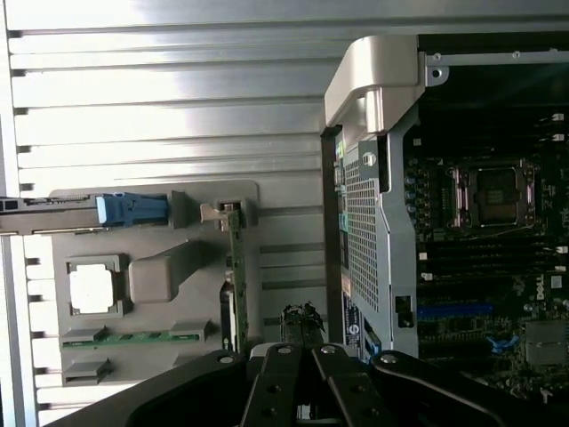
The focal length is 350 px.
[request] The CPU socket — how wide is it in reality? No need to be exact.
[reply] 8 cm.
